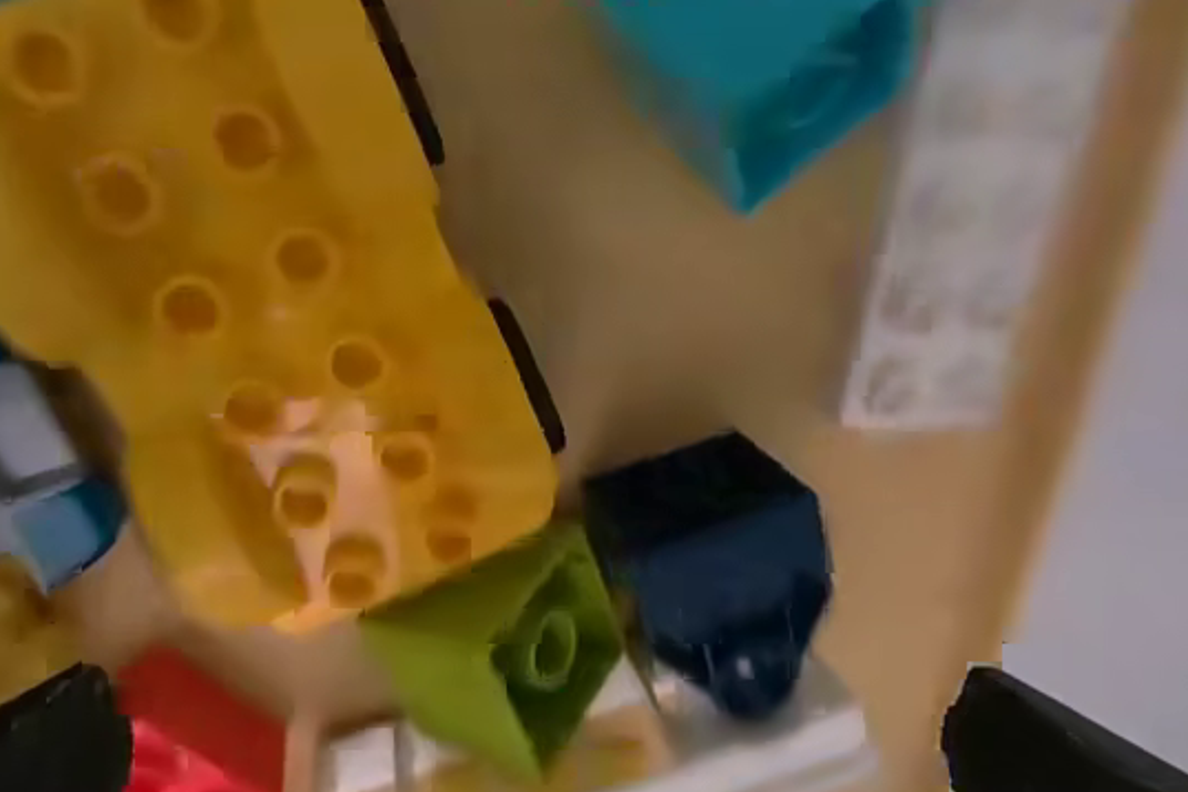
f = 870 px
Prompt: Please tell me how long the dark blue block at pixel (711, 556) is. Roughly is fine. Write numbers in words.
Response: Five centimetres

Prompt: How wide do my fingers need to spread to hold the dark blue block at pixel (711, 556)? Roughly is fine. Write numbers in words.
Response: Three centimetres

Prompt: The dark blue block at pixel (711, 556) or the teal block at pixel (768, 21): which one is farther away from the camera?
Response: The dark blue block

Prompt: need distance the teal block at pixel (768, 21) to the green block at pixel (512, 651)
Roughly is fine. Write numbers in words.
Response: Eleven centimetres

